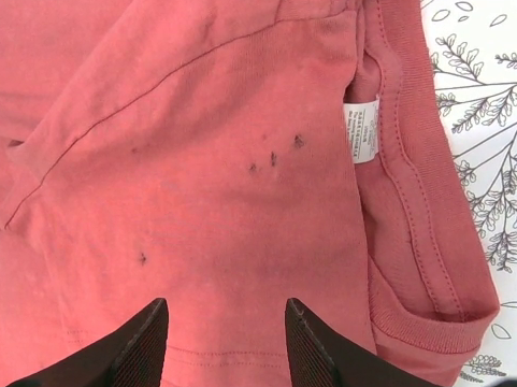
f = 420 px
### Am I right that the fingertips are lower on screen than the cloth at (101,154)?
Yes.

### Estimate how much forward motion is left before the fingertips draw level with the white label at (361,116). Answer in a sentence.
Ignoring sideways offset, the white label at (361,116) is ahead of the fingertips along the gripper's pointing direction by 2.7 inches.

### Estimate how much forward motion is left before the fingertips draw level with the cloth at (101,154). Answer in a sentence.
Ignoring sideways offset, the cloth at (101,154) is ahead of the fingertips along the gripper's pointing direction by 3.6 inches.

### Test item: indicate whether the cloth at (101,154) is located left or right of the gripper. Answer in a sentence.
For alignment with the cloth at (101,154), the direction of travel is left.

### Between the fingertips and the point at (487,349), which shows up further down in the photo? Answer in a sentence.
In the photo, the point at (487,349) appears further down.

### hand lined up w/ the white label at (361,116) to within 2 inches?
No

